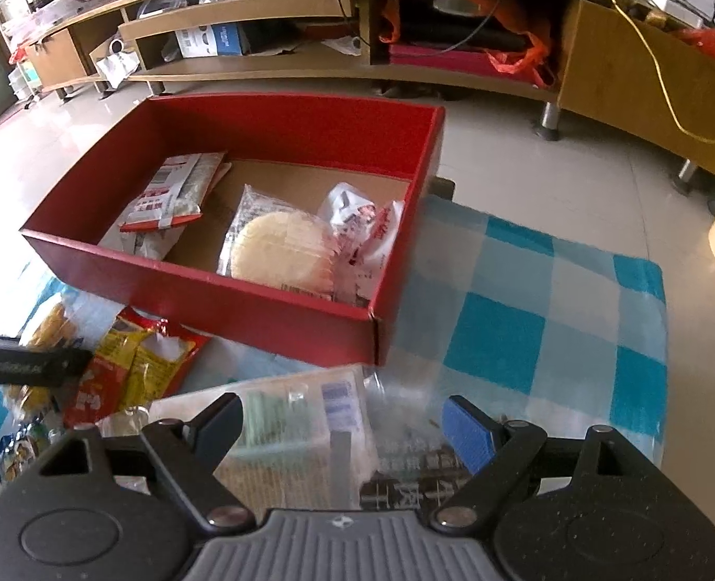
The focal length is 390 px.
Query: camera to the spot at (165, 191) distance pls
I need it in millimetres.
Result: 261 millimetres
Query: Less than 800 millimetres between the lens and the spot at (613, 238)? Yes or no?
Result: yes
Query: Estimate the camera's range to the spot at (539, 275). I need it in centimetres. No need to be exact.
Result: 25 centimetres
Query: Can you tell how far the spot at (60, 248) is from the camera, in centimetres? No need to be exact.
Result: 20 centimetres
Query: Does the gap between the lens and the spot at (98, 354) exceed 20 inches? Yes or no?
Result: no
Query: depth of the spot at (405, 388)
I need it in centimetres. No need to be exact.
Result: 21 centimetres
